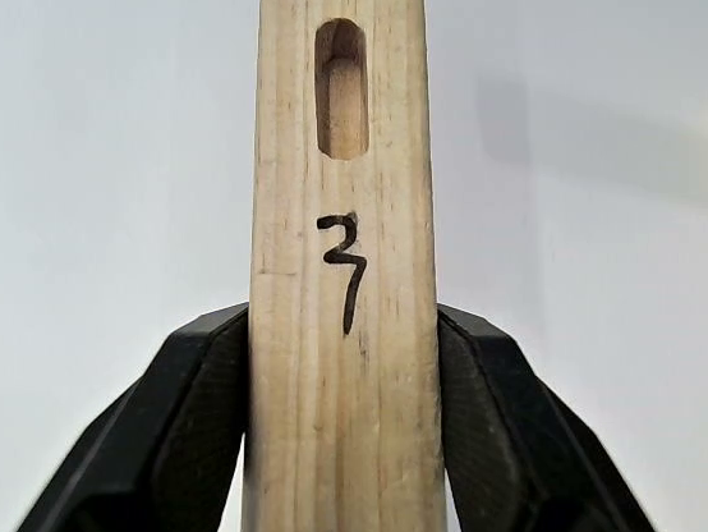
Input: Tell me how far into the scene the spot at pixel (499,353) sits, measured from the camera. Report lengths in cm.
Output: roughly 7 cm
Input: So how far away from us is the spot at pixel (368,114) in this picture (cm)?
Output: roughly 9 cm
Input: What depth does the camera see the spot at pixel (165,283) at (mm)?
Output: roughly 137 mm
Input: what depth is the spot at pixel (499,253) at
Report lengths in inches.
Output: roughly 6 in
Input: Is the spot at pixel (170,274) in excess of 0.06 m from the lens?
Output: yes
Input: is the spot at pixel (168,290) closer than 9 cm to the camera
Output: no
